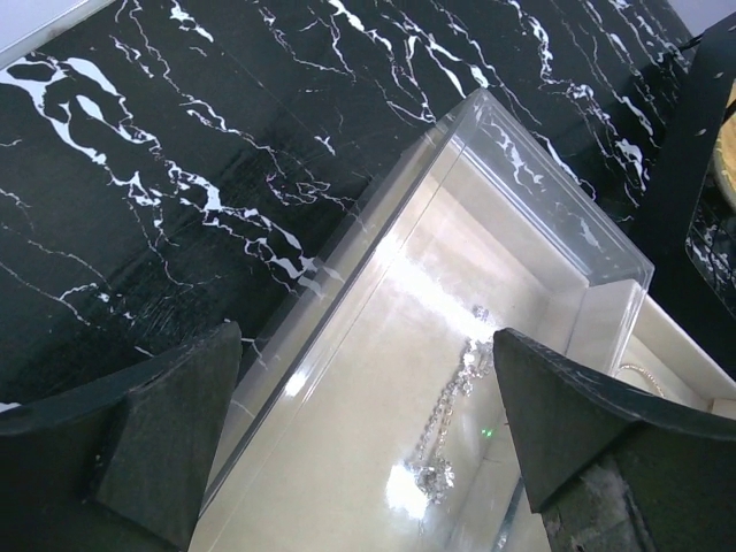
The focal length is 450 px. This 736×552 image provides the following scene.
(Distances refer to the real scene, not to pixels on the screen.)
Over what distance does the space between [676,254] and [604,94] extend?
0.683 feet

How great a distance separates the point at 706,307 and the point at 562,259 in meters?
0.158

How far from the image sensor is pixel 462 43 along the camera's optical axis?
359 millimetres

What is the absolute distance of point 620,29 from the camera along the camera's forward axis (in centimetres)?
48.0

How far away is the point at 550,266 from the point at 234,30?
23.8 centimetres

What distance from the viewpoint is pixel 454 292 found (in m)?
0.251

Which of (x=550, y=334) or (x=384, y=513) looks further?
(x=550, y=334)

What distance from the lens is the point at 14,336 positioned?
19.1 centimetres

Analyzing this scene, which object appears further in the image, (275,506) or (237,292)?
(237,292)

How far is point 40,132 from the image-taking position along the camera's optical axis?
211mm

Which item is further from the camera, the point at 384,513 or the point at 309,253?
the point at 309,253

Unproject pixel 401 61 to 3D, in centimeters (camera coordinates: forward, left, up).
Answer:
(32.5, -2.4, 15.9)

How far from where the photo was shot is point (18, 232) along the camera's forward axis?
0.654ft

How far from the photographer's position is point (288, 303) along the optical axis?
0.251 meters

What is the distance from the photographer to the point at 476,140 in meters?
0.222

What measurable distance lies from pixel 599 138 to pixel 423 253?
28.4 cm

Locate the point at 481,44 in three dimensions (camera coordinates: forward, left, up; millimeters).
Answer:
(370, -93, 196)

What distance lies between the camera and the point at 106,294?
211mm

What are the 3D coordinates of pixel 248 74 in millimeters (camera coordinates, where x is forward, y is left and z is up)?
(266, 72, 123)

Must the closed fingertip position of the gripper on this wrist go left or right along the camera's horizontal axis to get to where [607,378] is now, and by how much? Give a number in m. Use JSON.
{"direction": "right", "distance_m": 0.056}

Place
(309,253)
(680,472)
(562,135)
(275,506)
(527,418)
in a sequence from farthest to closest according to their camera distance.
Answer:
(562,135)
(309,253)
(275,506)
(527,418)
(680,472)

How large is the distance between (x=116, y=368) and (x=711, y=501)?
0.723 feet

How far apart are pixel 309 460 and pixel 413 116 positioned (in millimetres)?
238

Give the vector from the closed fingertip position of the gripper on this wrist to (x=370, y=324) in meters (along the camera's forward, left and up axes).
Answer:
(0.074, -0.003, -0.003)

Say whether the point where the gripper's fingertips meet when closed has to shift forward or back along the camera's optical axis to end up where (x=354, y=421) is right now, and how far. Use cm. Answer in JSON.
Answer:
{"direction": "forward", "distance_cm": 6.1}

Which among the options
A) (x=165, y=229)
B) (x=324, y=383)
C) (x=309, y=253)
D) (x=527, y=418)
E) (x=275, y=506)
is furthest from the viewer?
(x=309, y=253)

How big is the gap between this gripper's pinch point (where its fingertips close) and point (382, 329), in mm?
77
